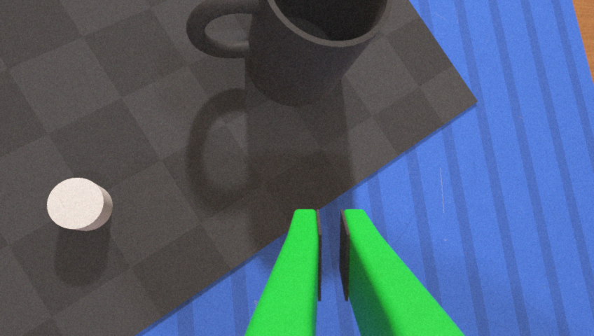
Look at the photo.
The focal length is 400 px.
Operator: To get my fingers lined up with the mug near (287,49), which way and how far do I move sideways? A rough figure will do. Write numbers in words.
Robot: seventeen millimetres to the left
Operator: Straight-line distance, gripper fingertips to the cap near (80,204)? A rough figure will do. Write numbers in words.
Robot: one hundred forty millimetres
Operator: Homework: in the wrist camera image, how far above or below the gripper axis is the mug near (287,49)? A rough figure will do. Write numbers in words.
Robot: seventy-one millimetres up
